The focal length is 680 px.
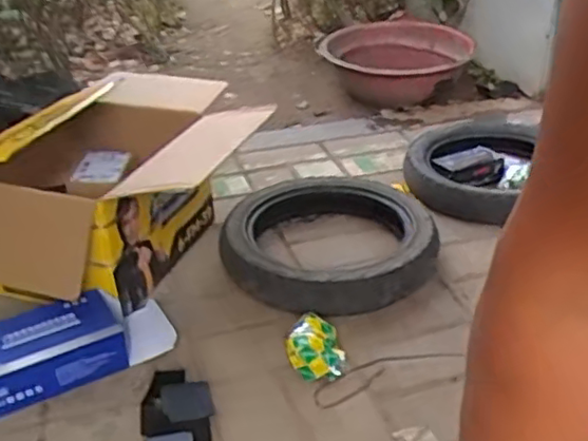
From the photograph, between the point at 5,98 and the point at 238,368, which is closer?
the point at 238,368

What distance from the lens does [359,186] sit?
3.985ft

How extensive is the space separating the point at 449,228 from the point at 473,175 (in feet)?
0.528

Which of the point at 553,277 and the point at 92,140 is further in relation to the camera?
the point at 92,140

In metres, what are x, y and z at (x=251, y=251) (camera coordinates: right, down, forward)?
(-0.063, 0.047, 1.018)

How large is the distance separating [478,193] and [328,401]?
1.757 feet

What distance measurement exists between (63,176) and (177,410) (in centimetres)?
50.1

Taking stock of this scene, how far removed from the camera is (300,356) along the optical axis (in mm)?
879

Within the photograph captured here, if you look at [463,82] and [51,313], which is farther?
[463,82]

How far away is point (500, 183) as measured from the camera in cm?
128.3

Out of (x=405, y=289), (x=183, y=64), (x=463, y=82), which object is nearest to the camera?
(x=405, y=289)

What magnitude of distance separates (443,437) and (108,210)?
1.687 feet

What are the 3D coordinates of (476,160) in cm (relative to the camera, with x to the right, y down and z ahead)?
(35.6, -11.6, 132.0)

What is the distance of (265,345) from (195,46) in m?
1.503

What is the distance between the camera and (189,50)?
86.25 inches

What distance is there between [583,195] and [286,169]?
1.196 metres

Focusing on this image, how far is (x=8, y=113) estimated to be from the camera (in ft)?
5.162

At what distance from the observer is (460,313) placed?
3.250 ft

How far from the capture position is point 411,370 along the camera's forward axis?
0.900 meters

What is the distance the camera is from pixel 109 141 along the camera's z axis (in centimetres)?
117.2

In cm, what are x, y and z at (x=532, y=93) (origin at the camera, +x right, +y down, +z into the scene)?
(61.6, -32.8, 174.5)

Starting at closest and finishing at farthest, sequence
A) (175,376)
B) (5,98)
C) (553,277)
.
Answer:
(553,277)
(175,376)
(5,98)

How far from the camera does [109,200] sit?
0.900m
